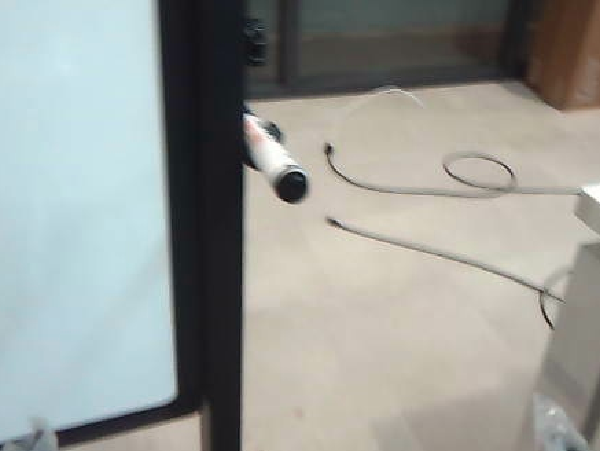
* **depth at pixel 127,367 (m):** 0.4
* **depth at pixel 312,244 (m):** 1.7
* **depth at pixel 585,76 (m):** 2.7
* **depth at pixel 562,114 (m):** 2.7
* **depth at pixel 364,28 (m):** 2.6
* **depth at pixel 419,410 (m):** 1.2
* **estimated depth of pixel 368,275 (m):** 1.6
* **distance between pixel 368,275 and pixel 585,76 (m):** 1.7
